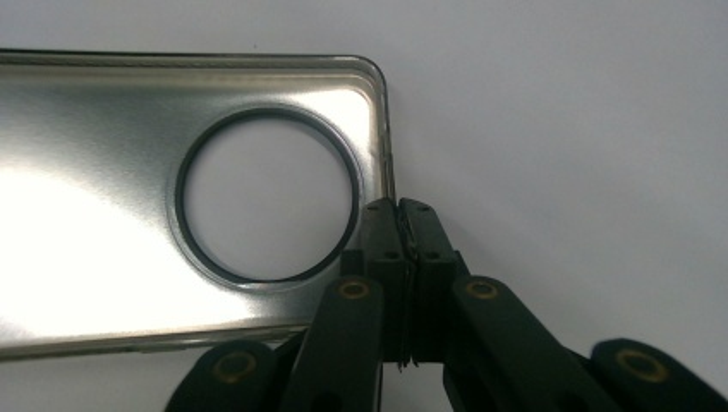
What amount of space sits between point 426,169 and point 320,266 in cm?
4.7

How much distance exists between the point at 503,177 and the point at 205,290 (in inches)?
3.82

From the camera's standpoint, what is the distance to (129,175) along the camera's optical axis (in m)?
0.098

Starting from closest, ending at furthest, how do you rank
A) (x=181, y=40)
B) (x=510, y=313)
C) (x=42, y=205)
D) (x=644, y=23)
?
1. (x=510, y=313)
2. (x=42, y=205)
3. (x=181, y=40)
4. (x=644, y=23)

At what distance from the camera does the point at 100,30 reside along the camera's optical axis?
11.7 cm

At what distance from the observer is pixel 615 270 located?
12.3 cm

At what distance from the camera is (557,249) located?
12.2 cm

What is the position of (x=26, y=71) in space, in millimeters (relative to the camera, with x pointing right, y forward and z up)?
(-89, 98, 36)

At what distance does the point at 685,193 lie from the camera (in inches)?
5.14

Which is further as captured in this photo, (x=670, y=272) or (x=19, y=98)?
(x=670, y=272)

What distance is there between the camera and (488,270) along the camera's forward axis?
0.389 feet

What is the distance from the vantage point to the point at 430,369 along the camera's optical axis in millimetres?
109

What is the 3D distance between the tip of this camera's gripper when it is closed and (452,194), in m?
0.024

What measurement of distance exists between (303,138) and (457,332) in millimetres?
78

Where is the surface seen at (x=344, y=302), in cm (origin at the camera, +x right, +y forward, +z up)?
(-0.3, 6.2, -1.6)

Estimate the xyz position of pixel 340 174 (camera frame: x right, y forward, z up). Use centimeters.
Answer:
(-0.7, 11.4, 1.0)

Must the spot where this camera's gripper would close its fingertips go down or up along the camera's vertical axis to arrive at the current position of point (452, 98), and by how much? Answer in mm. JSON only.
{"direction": "up", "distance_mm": 43}

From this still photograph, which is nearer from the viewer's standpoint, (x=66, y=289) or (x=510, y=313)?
(x=510, y=313)

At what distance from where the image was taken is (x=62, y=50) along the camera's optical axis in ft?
0.348

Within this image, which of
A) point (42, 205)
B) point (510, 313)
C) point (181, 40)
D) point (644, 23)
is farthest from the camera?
point (644, 23)

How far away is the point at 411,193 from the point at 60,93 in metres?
0.101

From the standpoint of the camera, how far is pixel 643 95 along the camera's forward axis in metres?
0.135

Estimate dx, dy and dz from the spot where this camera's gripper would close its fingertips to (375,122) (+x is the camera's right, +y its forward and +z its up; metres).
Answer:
(-0.005, 0.002, 0.032)

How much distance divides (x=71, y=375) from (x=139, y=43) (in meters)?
0.100

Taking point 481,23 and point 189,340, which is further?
point 481,23

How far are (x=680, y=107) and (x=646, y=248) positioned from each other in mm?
56

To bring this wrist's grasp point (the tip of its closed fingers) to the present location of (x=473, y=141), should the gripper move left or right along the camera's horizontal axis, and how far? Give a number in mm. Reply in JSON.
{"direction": "right", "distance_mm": 28}
